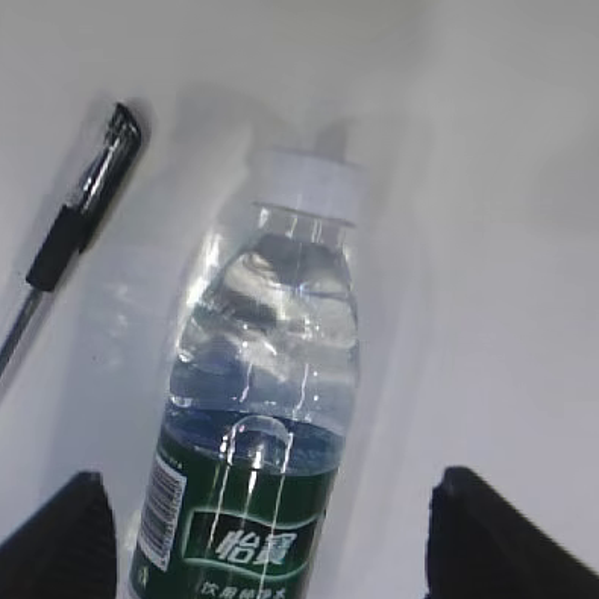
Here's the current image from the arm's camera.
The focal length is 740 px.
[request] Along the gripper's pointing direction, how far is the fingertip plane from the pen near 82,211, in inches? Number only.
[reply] 5.8
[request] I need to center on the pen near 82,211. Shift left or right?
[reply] left
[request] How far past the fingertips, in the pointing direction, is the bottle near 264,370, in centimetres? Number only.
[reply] 9.4
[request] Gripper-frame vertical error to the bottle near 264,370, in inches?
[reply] down: 1.0
